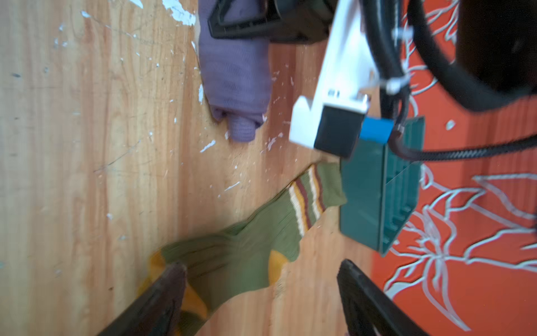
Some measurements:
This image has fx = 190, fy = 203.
If the gripper's fingertips can go 90 mm, is the purple sock close enough to reach in a straight line?
Nope

If the purple sock stays put, which way does the green tray at pixel (381, 179) go to reach it, right or left?
left

Would the gripper fingertips undershoot the green tray at pixel (381, 179) given a forward move of 120 mm?
Yep

Hey, in this wrist-cam shot, is the purple sock down or up from the green tray at pixel (381, 179)?
up

